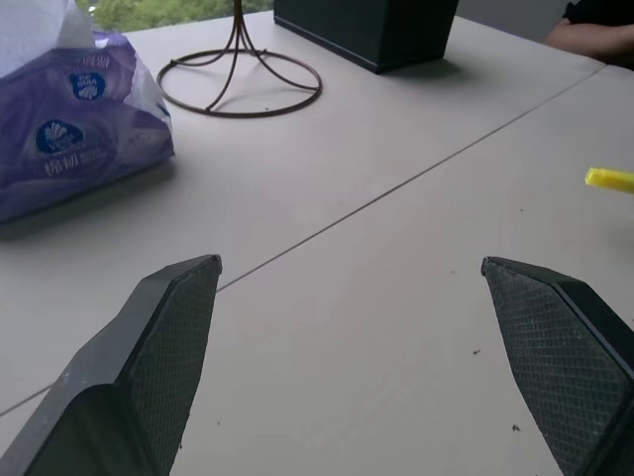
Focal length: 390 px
Question: Depth reading at the surface at [433, 188]? Use centimeters. Answer in a sentence.
Answer: From where the picture was taken, the surface at [433, 188] is about 30.7 cm away.

Question: Depth reading at the surface at [334, 220]? Use centimeters. Answer in a sentence.
Answer: From where the picture was taken, the surface at [334, 220] is about 27.1 cm away.

Question: Depth reading at the surface at [484, 90]? Use centimeters. Answer in a sentence.
Answer: From where the picture was taken, the surface at [484, 90] is about 47.5 cm away.

Question: Depth reading at the surface at [390, 239]? Use centimeters. Answer in a sentence.
Answer: From where the picture was taken, the surface at [390, 239] is about 26.1 cm away.

Question: Depth reading at the surface at [497, 105]? Use centimeters. Answer in a sentence.
Answer: From where the picture was taken, the surface at [497, 105] is about 44.3 cm away.

Question: Depth reading at the surface at [145, 129]? Use centimeters. Answer in a sentence.
Answer: From where the picture was taken, the surface at [145, 129] is about 27.7 cm away.

Question: Does the surface at [8, 359] lie beyond 8.7 cm of the camera? (Y/N)
Answer: Y.

Question: How far is the surface at [334, 220] located from the surface at [484, 90]? Use centimeters. Answer in a sentence.
Answer: The straight-line distance between the surface at [334, 220] and the surface at [484, 90] is 32.9 cm.

